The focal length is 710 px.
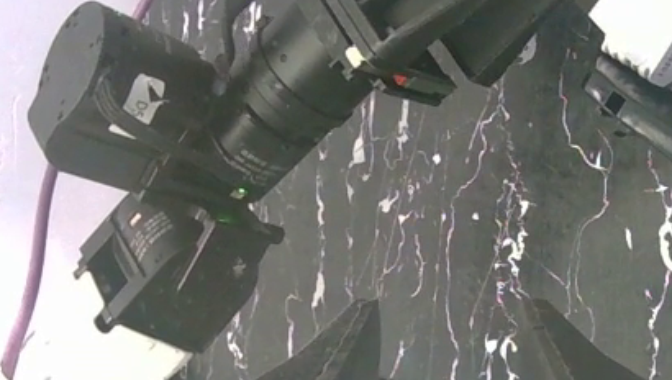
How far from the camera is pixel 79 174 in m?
0.324

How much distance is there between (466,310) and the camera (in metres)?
0.407

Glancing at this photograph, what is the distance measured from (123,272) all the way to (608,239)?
236 mm

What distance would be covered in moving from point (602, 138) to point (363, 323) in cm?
24.9

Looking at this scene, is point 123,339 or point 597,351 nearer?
point 597,351

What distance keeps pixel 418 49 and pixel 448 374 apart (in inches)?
8.55

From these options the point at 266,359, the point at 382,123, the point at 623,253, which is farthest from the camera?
the point at 266,359

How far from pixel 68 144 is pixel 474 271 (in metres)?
0.218

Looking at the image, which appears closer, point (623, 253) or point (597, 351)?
point (597, 351)

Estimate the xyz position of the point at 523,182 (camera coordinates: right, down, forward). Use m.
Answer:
(0.102, -0.004, 0.375)

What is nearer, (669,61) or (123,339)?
(669,61)

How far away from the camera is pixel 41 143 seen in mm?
315

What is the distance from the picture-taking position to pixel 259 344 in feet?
1.982

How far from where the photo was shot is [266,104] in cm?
32.7

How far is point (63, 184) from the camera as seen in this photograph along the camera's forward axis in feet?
2.814

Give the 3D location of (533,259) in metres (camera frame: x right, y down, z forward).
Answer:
(0.105, 0.037, 0.367)

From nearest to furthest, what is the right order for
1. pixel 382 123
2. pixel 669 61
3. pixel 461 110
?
pixel 669 61 → pixel 461 110 → pixel 382 123

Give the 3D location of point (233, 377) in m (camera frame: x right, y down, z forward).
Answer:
(-0.087, 0.166, 0.642)

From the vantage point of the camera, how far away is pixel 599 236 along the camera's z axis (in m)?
0.333

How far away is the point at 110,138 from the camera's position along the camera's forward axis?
0.318m

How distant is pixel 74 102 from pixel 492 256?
22.1 cm

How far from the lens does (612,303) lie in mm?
325

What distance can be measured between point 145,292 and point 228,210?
0.054m
